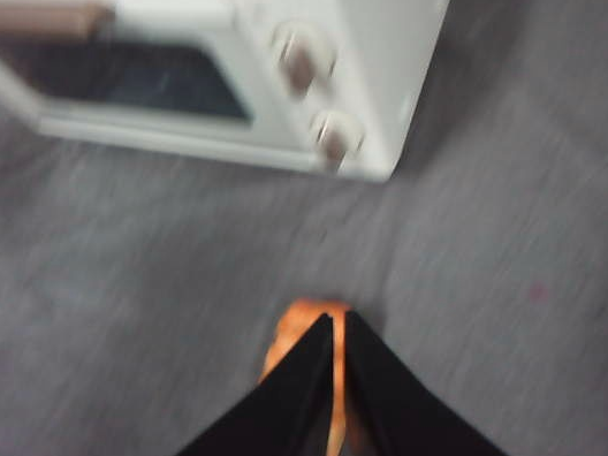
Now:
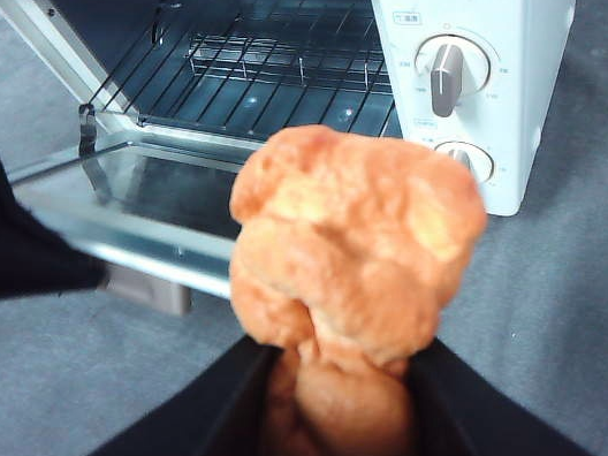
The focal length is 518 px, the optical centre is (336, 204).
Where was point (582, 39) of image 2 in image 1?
[463, 20]
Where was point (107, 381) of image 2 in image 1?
[35, 347]
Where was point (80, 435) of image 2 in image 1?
[10, 396]
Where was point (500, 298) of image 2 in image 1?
[384, 247]
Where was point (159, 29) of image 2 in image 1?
hidden
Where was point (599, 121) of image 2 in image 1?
[473, 92]
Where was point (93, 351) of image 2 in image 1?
[21, 321]
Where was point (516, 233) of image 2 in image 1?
[400, 191]
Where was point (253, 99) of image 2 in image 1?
hidden
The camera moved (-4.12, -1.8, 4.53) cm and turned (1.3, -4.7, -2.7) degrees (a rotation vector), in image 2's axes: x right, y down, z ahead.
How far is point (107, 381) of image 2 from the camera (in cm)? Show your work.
In image 1: (35, 347)
Lens distortion: small
Corrected for the turn = (35, 347) rotated by (-1.3, 4.7, 2.7) degrees = (81, 340)
Shift in y = 340 − 381 = -41 px
Pixels from centre = 340 − 204 = 136 px
Depth = (focal length × move down − pixels from centre × move ahead) / shift = (518 × (-1.8) − 136 × 4.53) / (-41) = (-932.4 − 616.08) / (-41) = -1548.48 / (-41) = 37.8 cm
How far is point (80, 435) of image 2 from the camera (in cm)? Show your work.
In image 1: (10, 396)
Lens distortion: small
Corrected for the turn = (10, 396) rotated by (-1.3, 4.7, 2.7) degrees = (56, 386)
Shift in y = 386 − 435 = -49 px
Pixels from centre = 386 − 204 = 182 px
Depth = (focal length × move down − pixels from centre × move ahead) / shift = (518 × (-1.8) − 182 × 4.53) / (-49) = (-932.4 − 824.46) / (-49) = -1756.86 / (-49) = 35.9 cm
